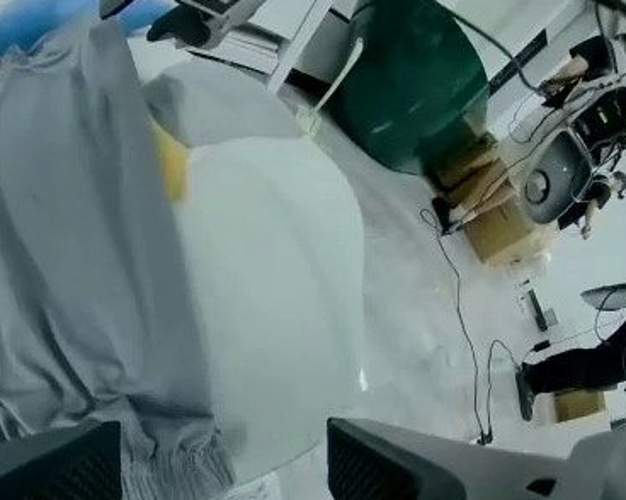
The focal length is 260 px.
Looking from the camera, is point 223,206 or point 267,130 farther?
point 267,130

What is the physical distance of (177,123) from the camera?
0.28 m

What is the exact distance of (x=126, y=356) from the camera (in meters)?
0.11

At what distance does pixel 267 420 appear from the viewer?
0.490 feet

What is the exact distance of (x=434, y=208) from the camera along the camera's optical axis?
1.65 m

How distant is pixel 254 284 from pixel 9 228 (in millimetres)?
181

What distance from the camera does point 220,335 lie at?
0.516 feet

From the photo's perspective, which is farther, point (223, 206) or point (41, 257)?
point (223, 206)

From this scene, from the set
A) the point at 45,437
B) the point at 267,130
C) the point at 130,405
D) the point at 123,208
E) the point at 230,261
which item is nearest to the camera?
the point at 45,437

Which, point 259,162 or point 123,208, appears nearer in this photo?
point 123,208

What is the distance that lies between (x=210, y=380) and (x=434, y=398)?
803 mm

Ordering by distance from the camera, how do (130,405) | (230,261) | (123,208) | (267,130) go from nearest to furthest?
(130,405) < (123,208) < (230,261) < (267,130)

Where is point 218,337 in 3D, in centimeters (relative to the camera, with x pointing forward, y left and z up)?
(15.6, 6.1, -5.8)

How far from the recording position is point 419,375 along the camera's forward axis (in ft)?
2.32

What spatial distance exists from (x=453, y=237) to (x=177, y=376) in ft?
5.84

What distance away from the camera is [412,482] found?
4.2cm

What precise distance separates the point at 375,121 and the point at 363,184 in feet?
1.15

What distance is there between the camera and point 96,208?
0.13m

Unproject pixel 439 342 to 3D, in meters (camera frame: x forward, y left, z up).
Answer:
(0.877, -0.461, -0.306)

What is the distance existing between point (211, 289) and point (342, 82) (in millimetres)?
1320

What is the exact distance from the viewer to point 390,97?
1.12 m

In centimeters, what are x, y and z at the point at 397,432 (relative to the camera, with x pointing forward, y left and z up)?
(6.3, -2.7, -5.0)

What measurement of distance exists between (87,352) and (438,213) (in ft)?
5.89
